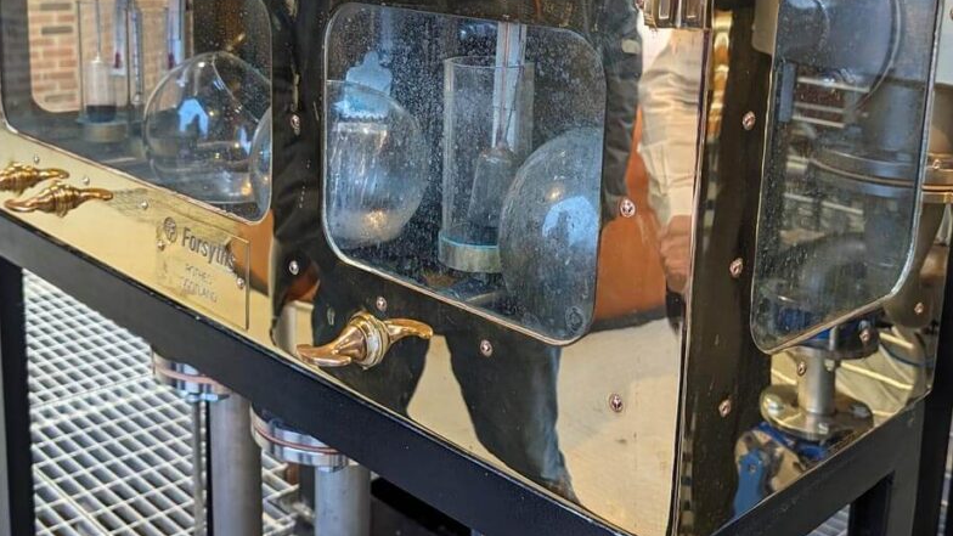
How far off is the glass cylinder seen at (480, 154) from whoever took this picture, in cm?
174.3

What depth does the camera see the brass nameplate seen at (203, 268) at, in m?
1.993

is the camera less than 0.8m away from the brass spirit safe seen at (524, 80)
no

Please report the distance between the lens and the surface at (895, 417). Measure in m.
1.765

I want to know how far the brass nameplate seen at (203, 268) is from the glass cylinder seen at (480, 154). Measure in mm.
444

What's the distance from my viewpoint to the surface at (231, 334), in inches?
77.9

